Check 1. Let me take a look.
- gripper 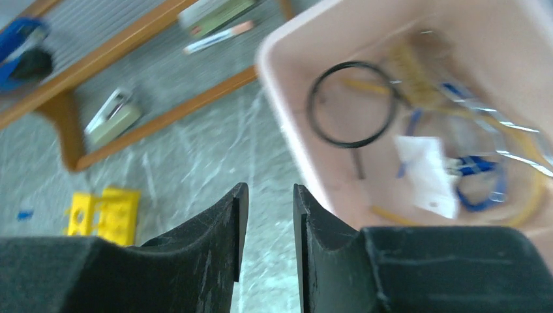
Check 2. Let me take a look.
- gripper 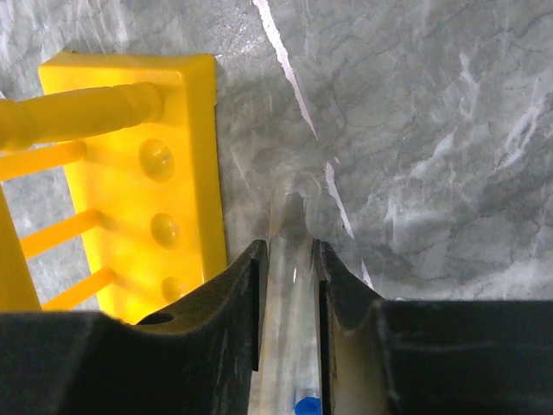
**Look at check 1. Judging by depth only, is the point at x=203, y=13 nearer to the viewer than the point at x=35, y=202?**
yes

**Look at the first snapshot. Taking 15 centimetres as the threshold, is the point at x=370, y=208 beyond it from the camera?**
yes

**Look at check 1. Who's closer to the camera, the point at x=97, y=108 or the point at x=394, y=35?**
the point at x=394, y=35

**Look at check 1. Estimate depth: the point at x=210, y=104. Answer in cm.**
46.6 centimetres

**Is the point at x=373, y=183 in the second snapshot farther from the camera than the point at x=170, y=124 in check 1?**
no

